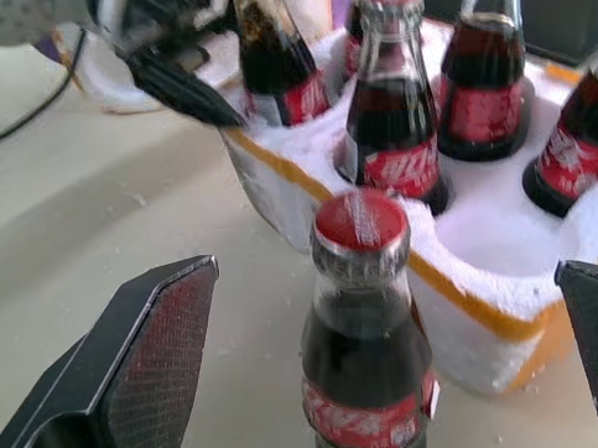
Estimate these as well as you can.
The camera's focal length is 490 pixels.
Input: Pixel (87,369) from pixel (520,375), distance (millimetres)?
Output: 238 millimetres.
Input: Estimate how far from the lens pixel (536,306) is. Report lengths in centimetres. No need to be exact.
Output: 19 centimetres.
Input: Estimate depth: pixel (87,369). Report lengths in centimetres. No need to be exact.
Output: 6 centimetres.
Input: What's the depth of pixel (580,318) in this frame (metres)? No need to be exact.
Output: 0.09 metres.
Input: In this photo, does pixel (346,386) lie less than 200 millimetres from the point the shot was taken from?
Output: Yep.
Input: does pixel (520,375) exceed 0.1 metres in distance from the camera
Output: Yep.
